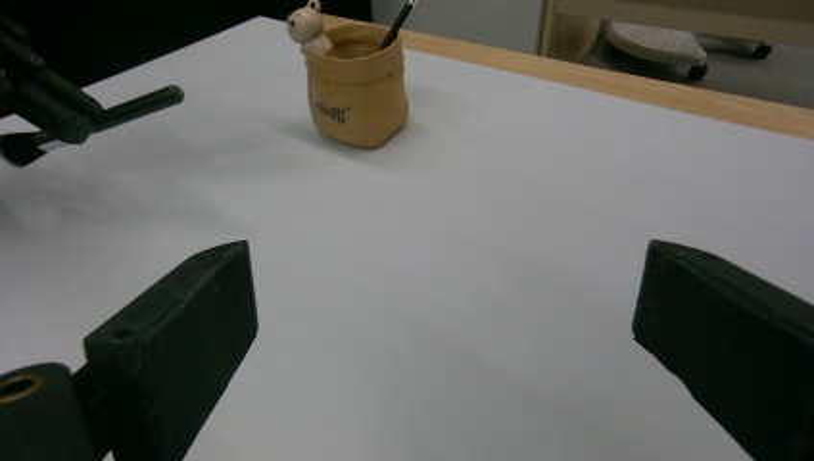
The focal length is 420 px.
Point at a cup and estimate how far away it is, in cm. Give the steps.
Position in the image: (354, 87)
Endpoints: (307, 86), (404, 77)
Apparent size = √((404 - 307)² + (86 - 77)²) = 97 px
Actual size ≈ 7.8 cm
Depth = focal length · actual size / apparent size = 420 · 7.8 / 97 = 33.8 cm
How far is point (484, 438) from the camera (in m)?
0.180
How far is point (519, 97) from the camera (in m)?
0.393
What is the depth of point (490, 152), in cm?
33.3
